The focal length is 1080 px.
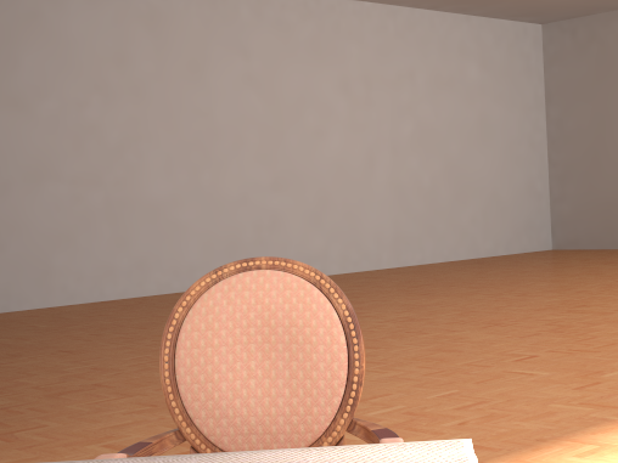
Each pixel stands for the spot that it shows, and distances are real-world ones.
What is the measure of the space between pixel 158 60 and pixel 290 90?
2.10m

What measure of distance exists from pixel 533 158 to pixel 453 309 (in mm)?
9401

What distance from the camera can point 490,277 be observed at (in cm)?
1330

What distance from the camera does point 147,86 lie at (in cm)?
1373

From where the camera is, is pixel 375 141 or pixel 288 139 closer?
pixel 288 139

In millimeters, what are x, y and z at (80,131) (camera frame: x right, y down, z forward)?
(-2671, -1175, 13141)

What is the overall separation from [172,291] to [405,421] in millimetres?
9173

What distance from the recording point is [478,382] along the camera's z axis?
588 cm

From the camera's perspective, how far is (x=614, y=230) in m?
17.9

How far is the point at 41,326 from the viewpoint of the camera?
1064 centimetres

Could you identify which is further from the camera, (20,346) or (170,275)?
(170,275)

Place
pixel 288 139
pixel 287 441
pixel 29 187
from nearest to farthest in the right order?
pixel 287 441 → pixel 29 187 → pixel 288 139

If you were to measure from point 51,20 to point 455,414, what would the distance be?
931 cm

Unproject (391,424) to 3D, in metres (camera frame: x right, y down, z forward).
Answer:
(0.38, 0.89, 4.92)

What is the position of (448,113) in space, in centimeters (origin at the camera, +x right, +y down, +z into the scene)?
(224, -190, 1724)

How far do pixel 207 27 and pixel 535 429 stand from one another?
416 inches

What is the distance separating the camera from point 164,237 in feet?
45.4

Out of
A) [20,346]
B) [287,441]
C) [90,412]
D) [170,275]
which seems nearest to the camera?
[287,441]

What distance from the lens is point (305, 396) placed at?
6.60ft

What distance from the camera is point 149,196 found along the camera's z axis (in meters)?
13.7

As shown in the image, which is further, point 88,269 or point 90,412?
point 88,269

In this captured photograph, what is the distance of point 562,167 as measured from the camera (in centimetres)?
1865

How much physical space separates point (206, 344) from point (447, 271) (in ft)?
42.7
